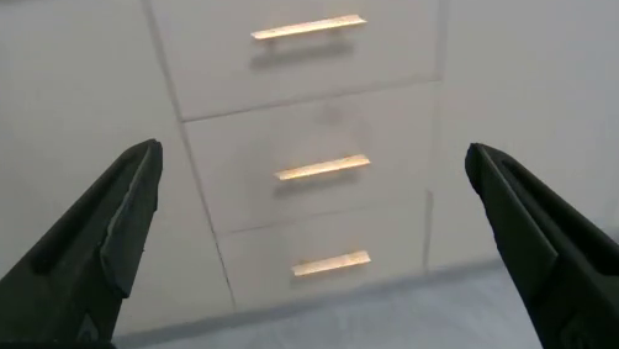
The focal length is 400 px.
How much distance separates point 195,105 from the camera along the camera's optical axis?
614mm

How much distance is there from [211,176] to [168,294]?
1.008 ft

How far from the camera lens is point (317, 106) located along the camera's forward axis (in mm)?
662

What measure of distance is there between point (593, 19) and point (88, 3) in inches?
30.91

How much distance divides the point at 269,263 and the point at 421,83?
18.12 inches

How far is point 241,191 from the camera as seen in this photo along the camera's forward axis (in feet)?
2.37

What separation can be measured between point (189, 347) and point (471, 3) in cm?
84.8

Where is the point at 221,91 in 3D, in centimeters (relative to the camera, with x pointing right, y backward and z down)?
(-13.6, -61.1, -12.7)

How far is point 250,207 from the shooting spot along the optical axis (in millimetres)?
748

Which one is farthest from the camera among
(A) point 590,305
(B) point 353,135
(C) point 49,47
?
(B) point 353,135

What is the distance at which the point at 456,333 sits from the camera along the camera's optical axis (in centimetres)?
86.3

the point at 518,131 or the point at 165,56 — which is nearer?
the point at 165,56

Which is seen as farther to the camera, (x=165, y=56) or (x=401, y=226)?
(x=401, y=226)

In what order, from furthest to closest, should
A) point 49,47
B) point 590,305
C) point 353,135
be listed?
point 353,135 > point 49,47 > point 590,305

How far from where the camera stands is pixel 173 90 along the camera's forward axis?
1.948ft

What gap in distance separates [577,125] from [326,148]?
0.51 metres

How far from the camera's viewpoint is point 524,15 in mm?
659

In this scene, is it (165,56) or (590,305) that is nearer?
(590,305)

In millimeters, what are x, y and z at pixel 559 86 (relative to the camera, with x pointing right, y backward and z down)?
(452, -750, -160)

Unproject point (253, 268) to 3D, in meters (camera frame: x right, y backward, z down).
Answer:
(-0.118, -0.840, 0.194)

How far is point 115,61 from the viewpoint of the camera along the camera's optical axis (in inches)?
21.69

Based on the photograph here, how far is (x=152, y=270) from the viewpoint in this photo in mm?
786

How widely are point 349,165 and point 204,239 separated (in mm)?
311
